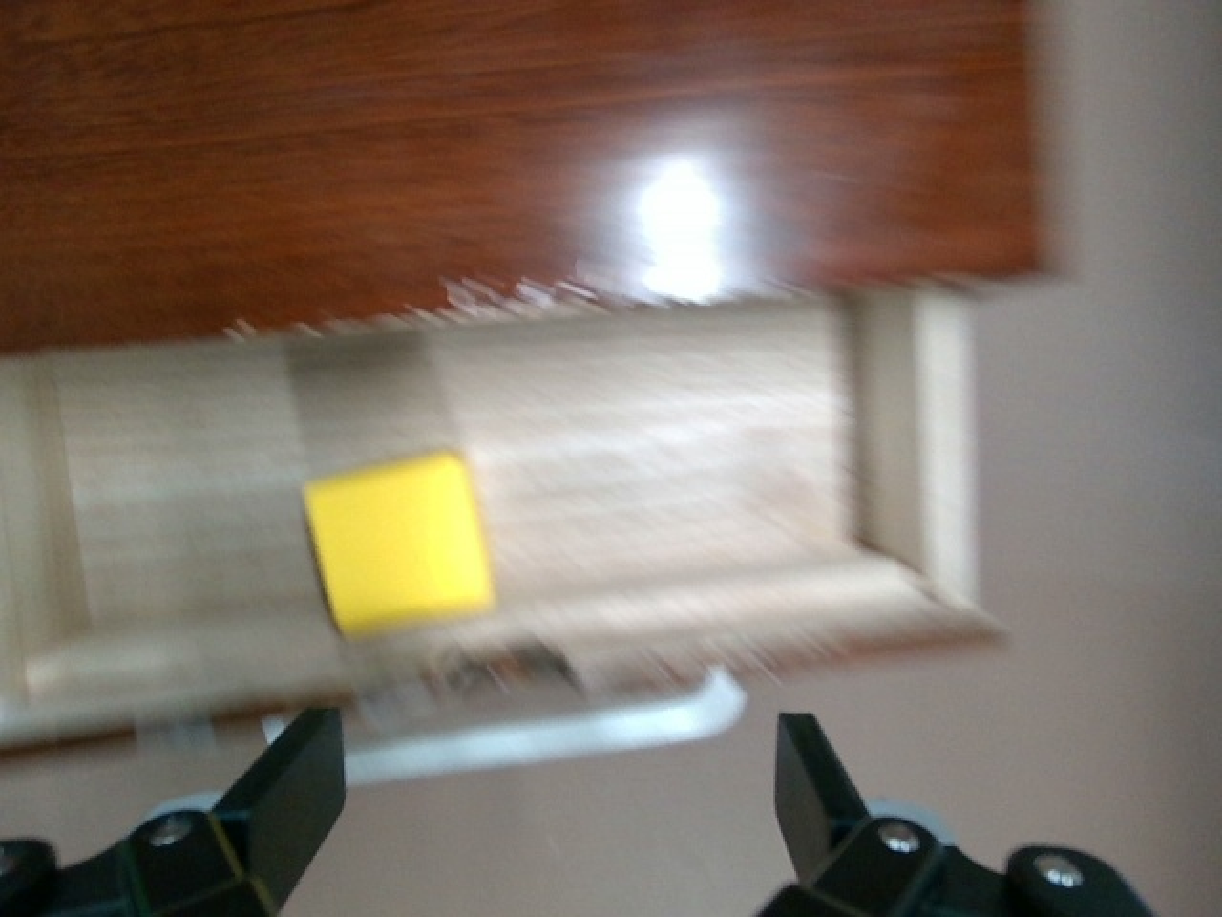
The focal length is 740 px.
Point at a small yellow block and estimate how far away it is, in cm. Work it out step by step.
Location: (401, 553)
Edges: (317, 562), (480, 527)
Size in pixels = √((480 - 317)² + (562 - 527)²) = 167 px
Real size ≈ 5.9 cm
Depth = focal length × real size / size in pixels = 740 × 5.9 / 167 = 26.1 cm
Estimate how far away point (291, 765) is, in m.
0.13
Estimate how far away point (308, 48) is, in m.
0.19
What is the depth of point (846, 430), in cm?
30.4
